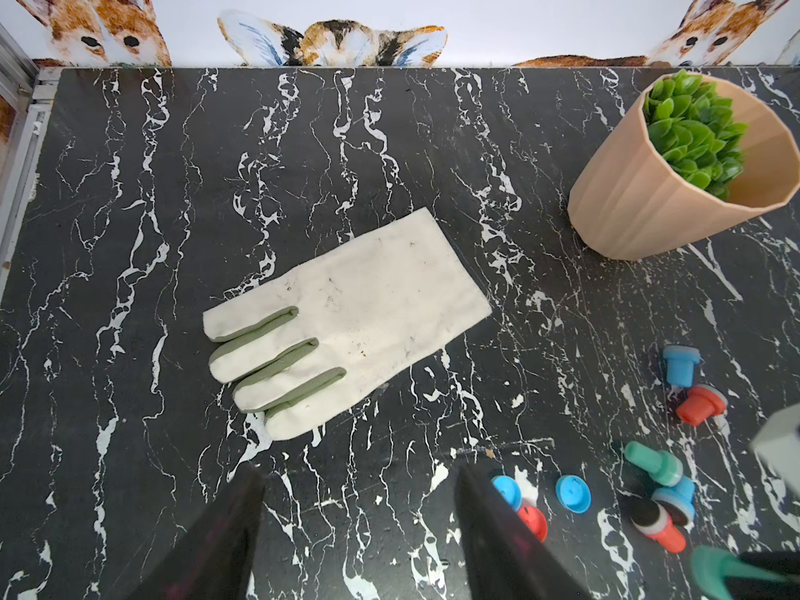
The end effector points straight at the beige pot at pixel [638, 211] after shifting 247 millimeters to the right and 14 millimeters up.
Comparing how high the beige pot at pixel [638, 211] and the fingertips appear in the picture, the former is higher.
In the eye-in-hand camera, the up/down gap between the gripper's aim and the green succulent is 74 millimeters up.
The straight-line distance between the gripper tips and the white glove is 230 millimeters.
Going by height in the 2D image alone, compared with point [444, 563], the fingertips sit higher.
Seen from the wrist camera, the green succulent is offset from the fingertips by 271 millimeters to the right.
